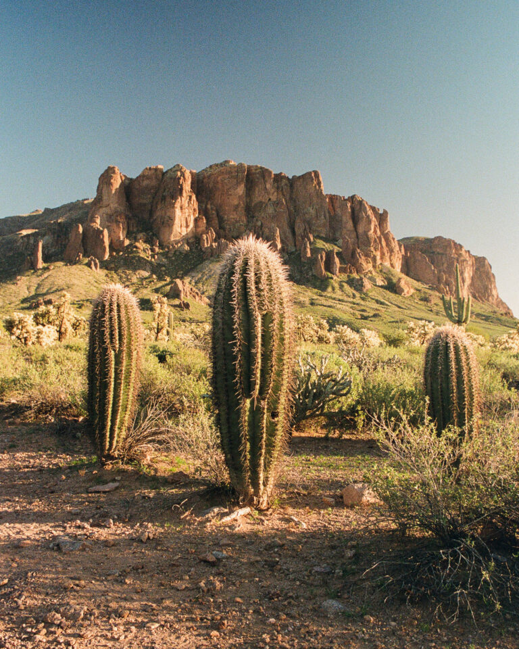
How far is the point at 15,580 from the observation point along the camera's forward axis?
2.91 m

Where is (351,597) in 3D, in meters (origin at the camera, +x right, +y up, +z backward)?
(0.60, -1.79, -2.69)

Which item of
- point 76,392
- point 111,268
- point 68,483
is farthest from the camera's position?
point 111,268

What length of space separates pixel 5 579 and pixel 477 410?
5369mm

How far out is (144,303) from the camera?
5612 centimetres

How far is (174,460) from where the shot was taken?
5895 millimetres

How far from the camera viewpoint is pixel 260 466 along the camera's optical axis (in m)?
4.01

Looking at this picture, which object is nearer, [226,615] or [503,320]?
[226,615]

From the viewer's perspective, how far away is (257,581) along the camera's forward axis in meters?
2.94

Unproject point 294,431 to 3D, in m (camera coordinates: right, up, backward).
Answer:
(0.66, -2.02, -7.75)

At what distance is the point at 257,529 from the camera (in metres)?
3.75

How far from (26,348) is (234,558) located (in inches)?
469

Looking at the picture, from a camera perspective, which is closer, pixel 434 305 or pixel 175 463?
pixel 175 463

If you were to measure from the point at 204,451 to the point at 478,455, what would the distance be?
9.78ft

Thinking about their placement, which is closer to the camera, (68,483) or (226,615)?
(226,615)

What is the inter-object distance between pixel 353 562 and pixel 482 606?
0.90 meters

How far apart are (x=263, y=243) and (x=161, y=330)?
52.5 ft

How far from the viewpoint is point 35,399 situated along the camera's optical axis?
768 centimetres

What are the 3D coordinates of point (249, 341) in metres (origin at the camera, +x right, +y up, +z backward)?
(-0.09, -0.16, -3.85)

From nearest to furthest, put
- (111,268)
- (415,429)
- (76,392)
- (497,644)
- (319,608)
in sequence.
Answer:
(497,644), (319,608), (415,429), (76,392), (111,268)

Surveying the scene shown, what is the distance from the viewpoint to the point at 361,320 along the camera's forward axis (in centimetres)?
5478

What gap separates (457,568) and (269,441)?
6.17 feet

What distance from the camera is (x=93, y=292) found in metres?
55.4
